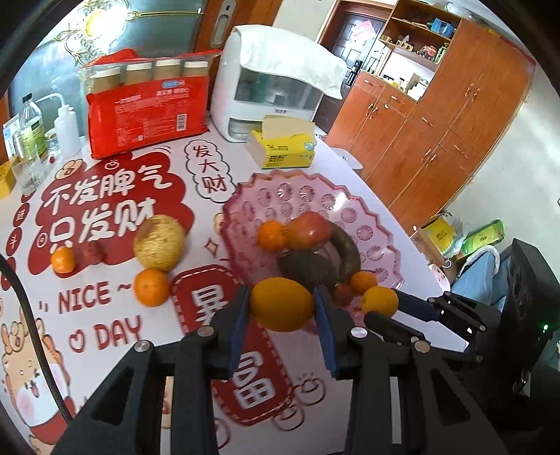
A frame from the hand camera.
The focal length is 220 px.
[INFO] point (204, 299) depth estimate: 25 cm
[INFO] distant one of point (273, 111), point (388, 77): point (388, 77)
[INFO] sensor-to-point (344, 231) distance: 34 cm
